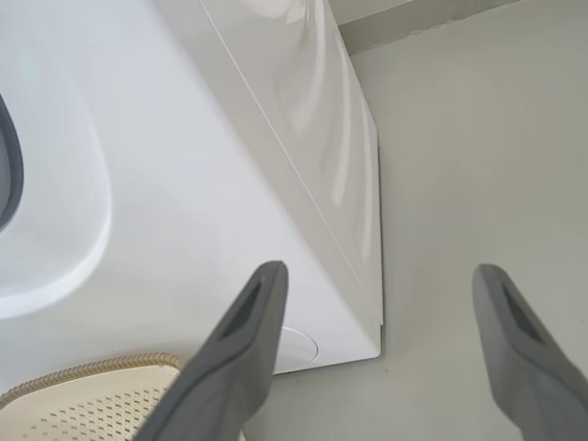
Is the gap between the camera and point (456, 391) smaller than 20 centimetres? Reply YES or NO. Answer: NO
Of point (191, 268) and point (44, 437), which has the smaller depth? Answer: point (191, 268)
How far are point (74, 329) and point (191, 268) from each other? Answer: around 16.3 centimetres
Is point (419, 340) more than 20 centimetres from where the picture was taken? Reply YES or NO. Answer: YES
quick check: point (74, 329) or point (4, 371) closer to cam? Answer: point (74, 329)
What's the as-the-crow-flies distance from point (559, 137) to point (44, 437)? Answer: around 70.5 centimetres
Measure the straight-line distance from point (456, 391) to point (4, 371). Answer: around 47.9 centimetres
